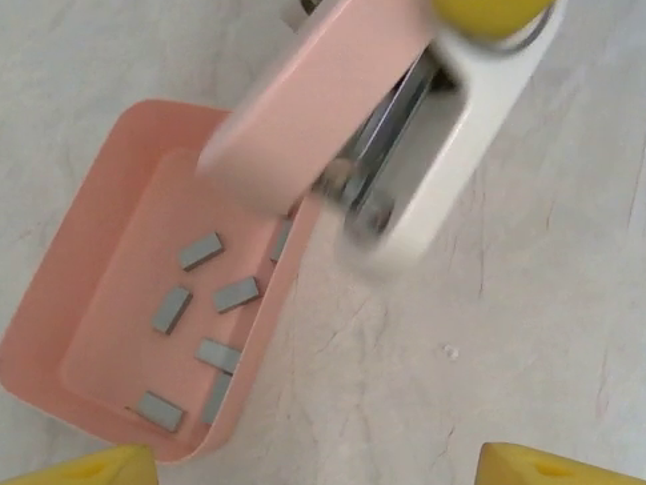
<question>Distance of the staples at pixel (236, 295) relative to the tray at pixel (68, 315)? [centimeters]</question>
<answer>10.1</answer>
<question>What distance separates the staples at pixel (236, 295) from the camera? [centimeters]</question>
<answer>29.0</answer>
<question>How far are the surface at (473, 131) and the surface at (147, 47) from each other? [centimeters]</question>
<answer>36.0</answer>
<question>Depth-wise, which is further back, the tray at pixel (68, 315) or the surface at (244, 193)?</question>
<answer>tray at pixel (68, 315)</answer>
<question>Relative to the surface at (293, 289), how far back does the surface at (147, 47) sit? [centimeters]</question>
<answer>9.9</answer>
<question>Depth to the surface at (338, 143), please. [centimeters]</question>
<answer>8.7</answer>
<question>I want to know how far the surface at (473, 131) is from the camera. [centimeters]</question>
<answer>9.0</answer>
